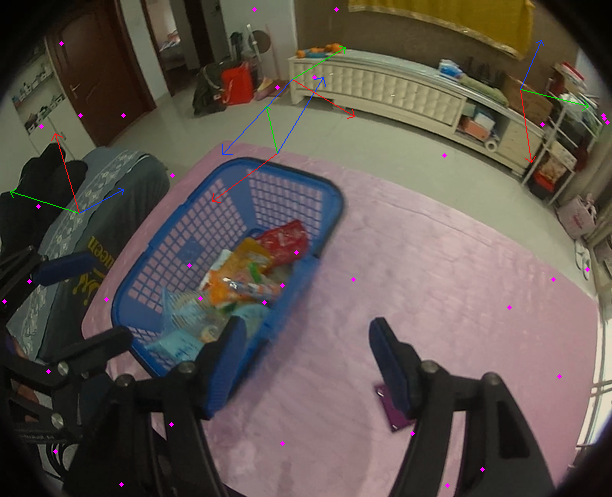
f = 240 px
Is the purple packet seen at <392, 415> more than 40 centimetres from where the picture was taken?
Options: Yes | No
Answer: No
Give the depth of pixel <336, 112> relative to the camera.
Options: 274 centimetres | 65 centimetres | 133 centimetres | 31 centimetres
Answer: 133 centimetres
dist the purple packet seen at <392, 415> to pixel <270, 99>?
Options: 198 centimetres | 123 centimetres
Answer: 198 centimetres
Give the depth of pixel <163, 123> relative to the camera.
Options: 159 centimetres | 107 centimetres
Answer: 159 centimetres
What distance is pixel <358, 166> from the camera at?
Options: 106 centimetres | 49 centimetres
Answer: 106 centimetres
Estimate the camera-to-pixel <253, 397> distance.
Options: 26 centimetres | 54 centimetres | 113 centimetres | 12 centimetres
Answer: 26 centimetres
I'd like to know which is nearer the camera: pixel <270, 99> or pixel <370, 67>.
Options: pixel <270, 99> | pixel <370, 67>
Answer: pixel <370, 67>
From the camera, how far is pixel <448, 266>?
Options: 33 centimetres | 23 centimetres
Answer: 33 centimetres
